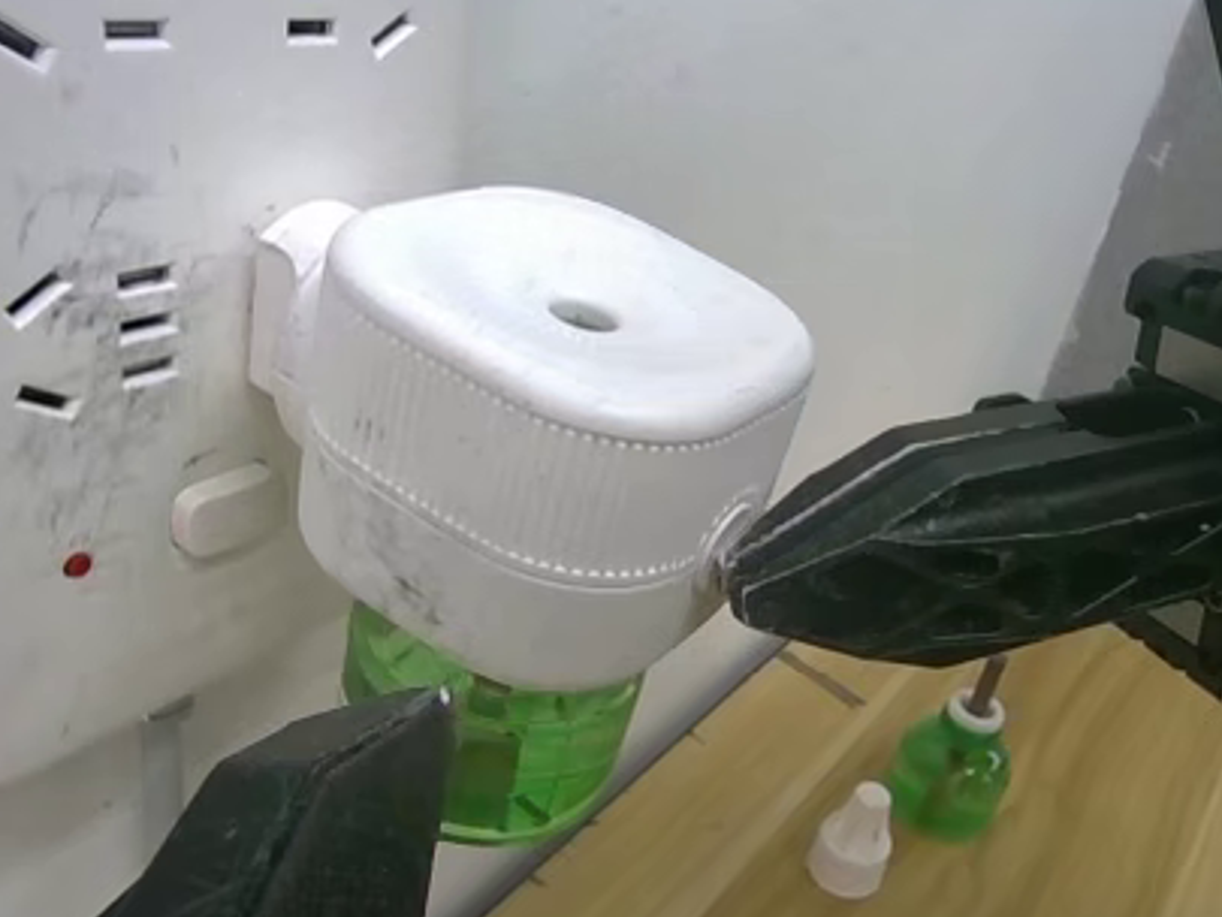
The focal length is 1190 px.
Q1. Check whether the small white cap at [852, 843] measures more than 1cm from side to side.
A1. Yes

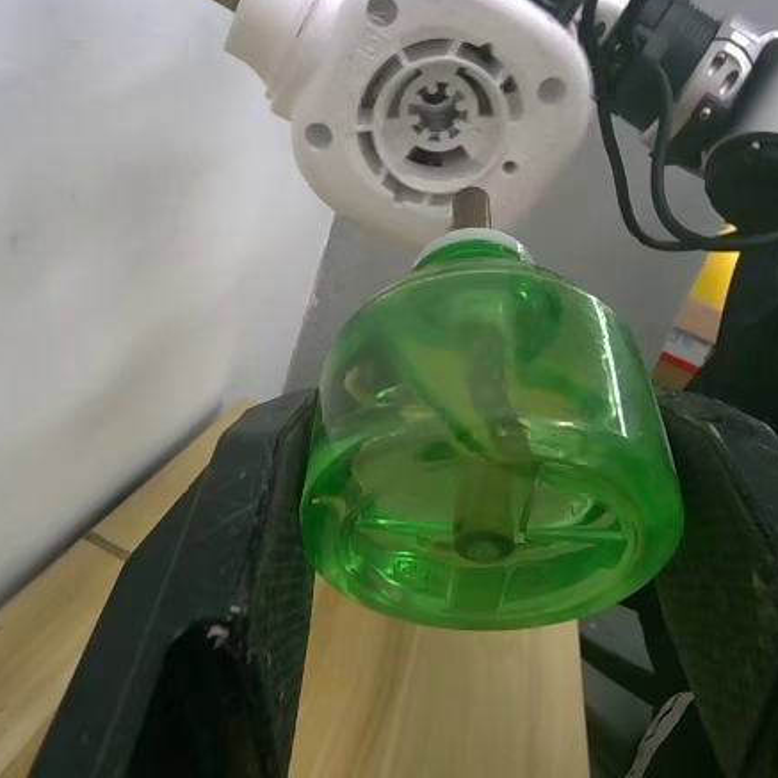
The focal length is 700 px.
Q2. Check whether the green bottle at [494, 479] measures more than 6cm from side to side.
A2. No

